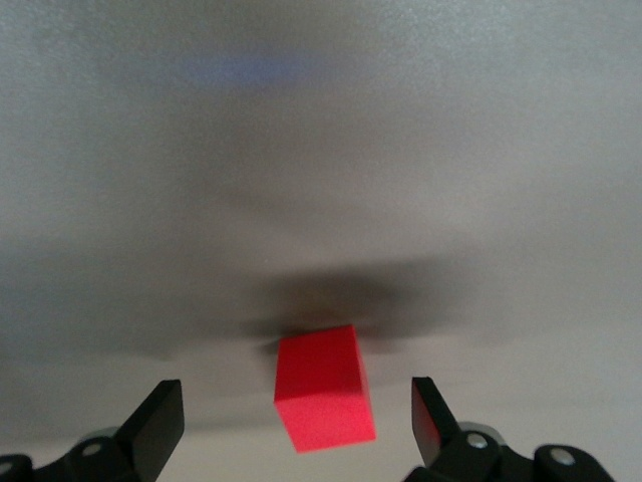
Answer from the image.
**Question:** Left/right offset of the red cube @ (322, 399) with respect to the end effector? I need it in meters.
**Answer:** 0.010 m to the right.

